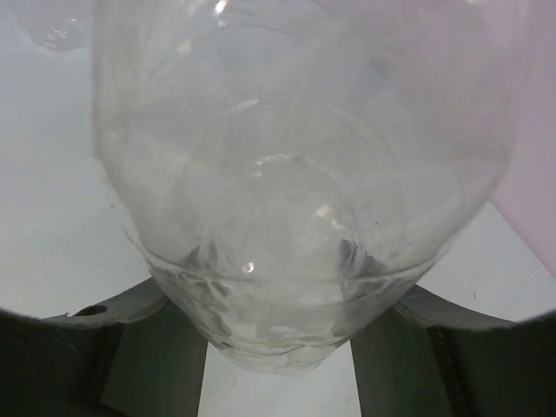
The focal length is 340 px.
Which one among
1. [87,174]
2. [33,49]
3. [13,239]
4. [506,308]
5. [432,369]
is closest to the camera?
[432,369]

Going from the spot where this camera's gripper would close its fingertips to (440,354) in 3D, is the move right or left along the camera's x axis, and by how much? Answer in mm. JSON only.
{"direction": "right", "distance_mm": 27}

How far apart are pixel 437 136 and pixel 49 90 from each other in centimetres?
47.4

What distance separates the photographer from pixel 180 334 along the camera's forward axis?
0.09 metres

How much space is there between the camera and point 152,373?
0.241 ft

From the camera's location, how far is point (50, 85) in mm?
340

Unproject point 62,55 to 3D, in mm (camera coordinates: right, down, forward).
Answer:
(-236, -167, 360)

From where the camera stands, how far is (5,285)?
257mm

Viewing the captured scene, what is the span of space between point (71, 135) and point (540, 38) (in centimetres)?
56.4

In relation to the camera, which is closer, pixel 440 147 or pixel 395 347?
pixel 395 347

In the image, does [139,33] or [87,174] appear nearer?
[87,174]

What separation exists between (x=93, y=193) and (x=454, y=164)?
457mm

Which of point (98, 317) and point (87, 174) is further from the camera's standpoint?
point (87, 174)

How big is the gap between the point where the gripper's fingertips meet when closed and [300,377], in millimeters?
214

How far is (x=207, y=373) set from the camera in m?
0.28

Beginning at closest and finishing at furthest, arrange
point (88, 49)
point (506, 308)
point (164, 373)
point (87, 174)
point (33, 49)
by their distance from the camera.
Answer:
point (164, 373) < point (87, 174) < point (33, 49) < point (88, 49) < point (506, 308)

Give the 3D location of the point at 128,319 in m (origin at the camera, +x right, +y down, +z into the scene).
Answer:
(-0.031, 0.022, 0.069)

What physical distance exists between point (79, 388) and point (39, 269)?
271 mm

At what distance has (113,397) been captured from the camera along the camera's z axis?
62 mm

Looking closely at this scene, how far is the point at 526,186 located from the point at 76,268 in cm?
59.9

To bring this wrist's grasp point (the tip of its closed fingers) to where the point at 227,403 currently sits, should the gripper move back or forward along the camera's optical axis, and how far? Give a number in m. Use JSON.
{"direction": "forward", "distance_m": 0.131}

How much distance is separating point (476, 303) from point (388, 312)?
441 millimetres

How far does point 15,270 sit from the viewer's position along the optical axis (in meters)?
0.26

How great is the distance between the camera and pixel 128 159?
1.087 feet

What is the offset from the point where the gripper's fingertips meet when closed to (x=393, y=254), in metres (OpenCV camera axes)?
(0.134, 0.036, 0.257)

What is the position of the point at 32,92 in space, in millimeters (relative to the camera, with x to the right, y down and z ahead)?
(-245, -116, 330)

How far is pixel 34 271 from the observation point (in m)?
0.27
